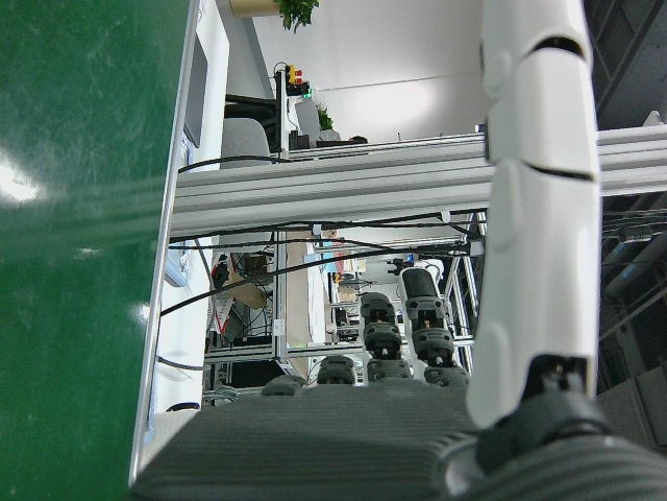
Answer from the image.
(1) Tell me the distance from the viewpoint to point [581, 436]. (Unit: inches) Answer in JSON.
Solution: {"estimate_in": 2.4}
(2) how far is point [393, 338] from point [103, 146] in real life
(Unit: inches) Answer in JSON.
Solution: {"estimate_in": 6.9}
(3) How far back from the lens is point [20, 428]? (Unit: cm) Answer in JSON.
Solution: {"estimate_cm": 17.2}
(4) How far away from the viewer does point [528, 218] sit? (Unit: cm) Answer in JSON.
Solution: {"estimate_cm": 6.7}
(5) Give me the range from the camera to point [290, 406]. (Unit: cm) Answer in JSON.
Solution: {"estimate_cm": 9.0}
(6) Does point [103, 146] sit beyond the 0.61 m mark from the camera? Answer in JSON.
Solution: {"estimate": false}
